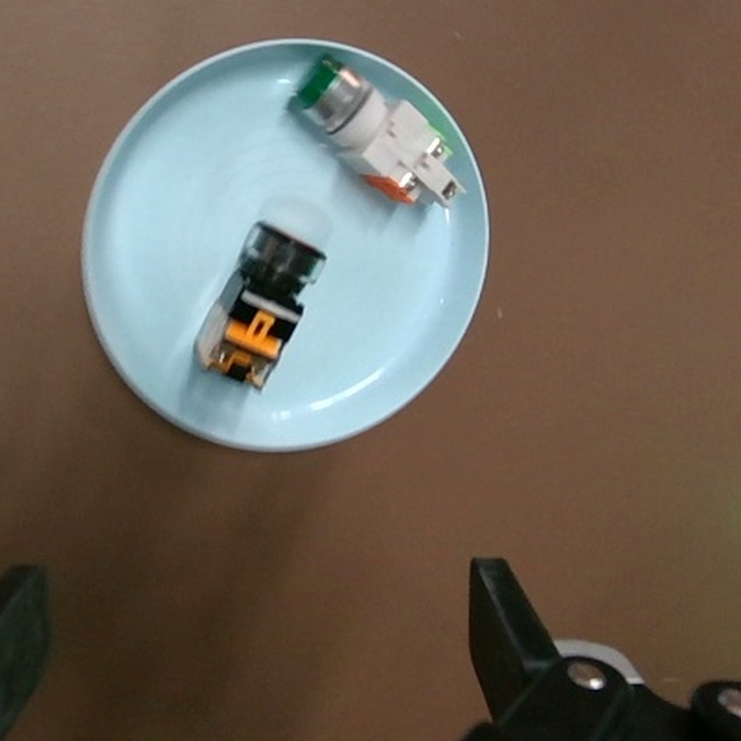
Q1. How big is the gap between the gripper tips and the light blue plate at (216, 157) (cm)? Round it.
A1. 20

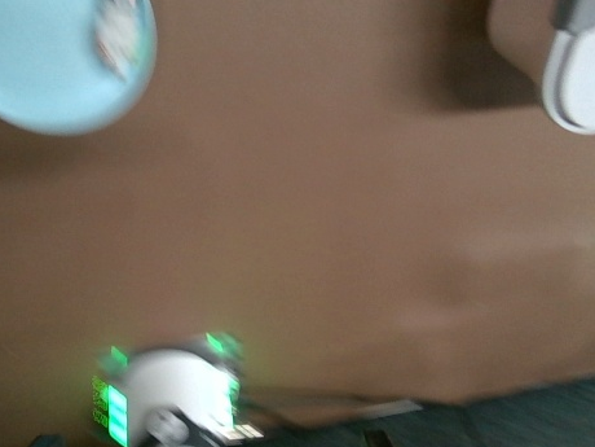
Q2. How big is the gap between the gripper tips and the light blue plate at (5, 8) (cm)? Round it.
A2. 42

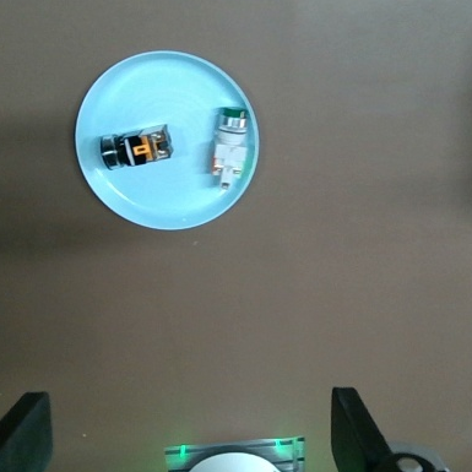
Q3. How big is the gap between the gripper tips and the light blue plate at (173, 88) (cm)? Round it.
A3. 37

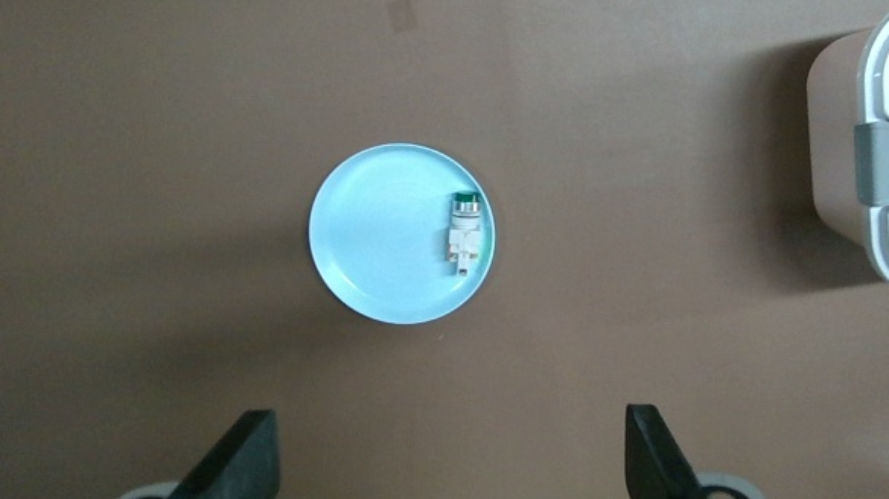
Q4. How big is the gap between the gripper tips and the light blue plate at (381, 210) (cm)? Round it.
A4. 45

